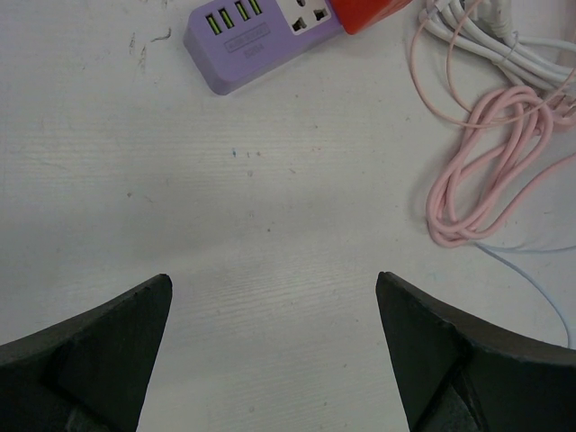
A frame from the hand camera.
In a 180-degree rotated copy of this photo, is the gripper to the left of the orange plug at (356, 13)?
no
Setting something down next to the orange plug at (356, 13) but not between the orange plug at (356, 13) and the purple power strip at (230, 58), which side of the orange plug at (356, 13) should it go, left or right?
right
